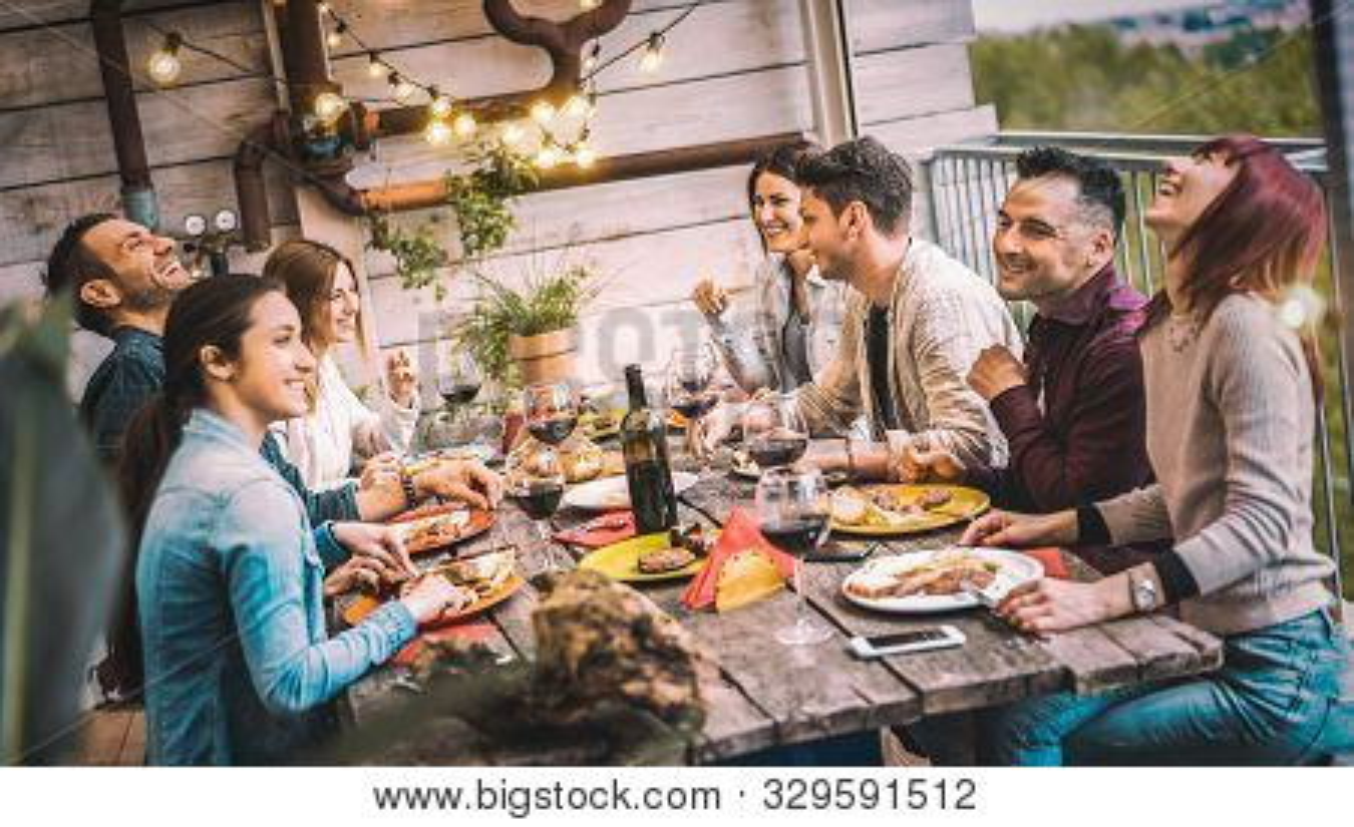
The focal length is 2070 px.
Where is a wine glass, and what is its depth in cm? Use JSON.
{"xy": [798, 536], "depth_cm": 279.0}
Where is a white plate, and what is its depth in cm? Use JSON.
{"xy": [946, 602], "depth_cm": 269.8}
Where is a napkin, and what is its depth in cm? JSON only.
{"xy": [738, 569], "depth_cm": 288.9}
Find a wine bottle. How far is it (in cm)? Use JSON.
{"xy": [648, 461], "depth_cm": 329.1}
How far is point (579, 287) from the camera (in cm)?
334.8
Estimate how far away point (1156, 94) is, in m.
2.848
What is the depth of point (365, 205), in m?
3.470
